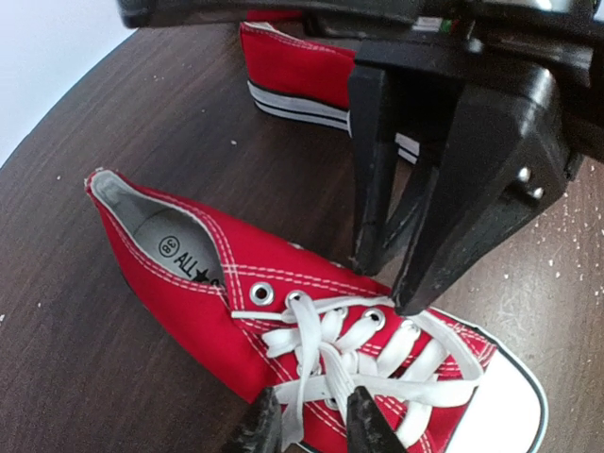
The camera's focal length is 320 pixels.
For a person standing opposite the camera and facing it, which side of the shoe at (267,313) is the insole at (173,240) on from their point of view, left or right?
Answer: right
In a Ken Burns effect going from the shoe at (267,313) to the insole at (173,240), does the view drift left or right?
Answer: left
